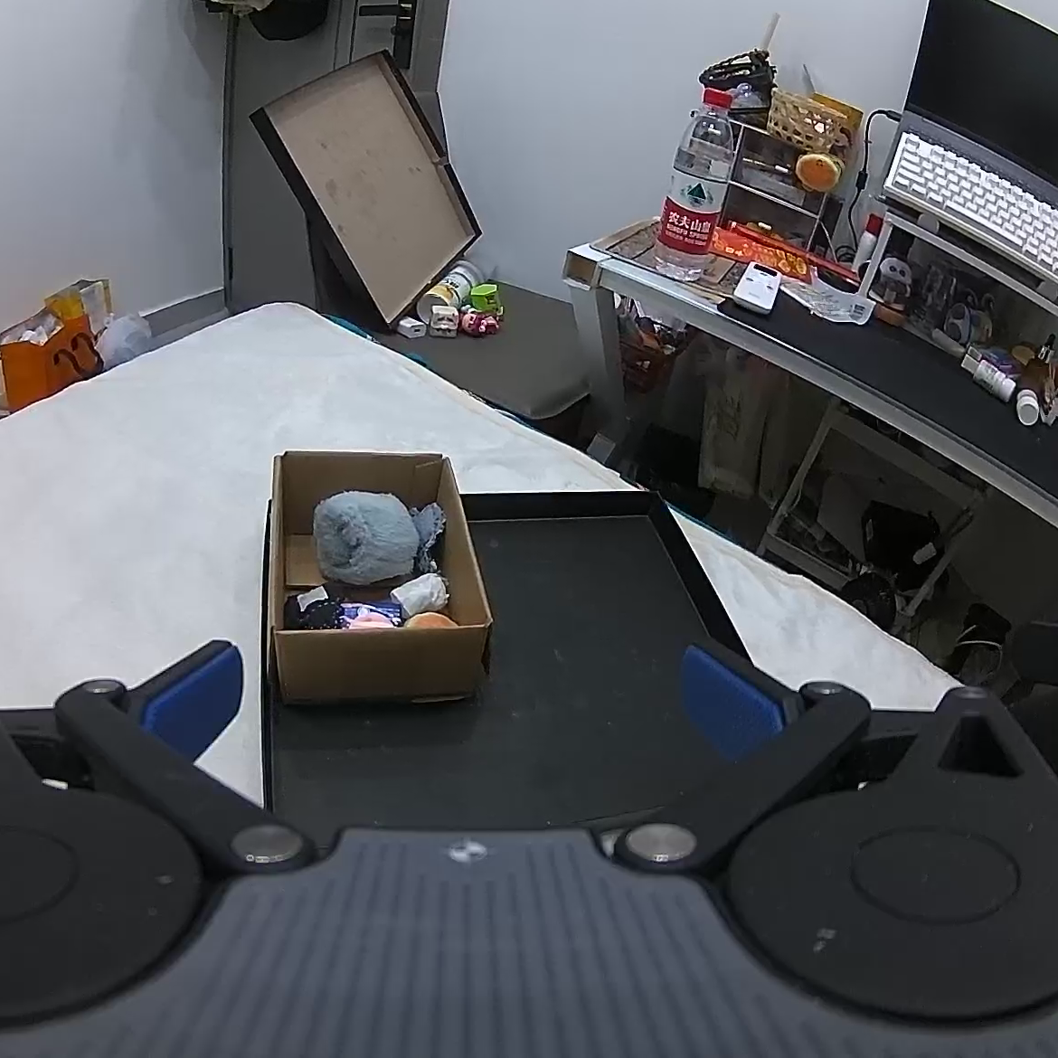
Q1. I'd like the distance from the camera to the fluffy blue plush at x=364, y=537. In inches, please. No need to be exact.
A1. It's 21 inches away.

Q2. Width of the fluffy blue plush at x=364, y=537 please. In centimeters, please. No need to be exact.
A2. Approximately 9 centimeters.

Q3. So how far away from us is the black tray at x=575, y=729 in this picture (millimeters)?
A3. The black tray at x=575, y=729 sits about 507 millimeters away.

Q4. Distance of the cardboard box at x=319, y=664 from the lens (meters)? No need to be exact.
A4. Somewhere near 0.45 meters.

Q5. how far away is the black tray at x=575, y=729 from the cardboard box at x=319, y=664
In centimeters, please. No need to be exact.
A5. I get 21 centimeters.

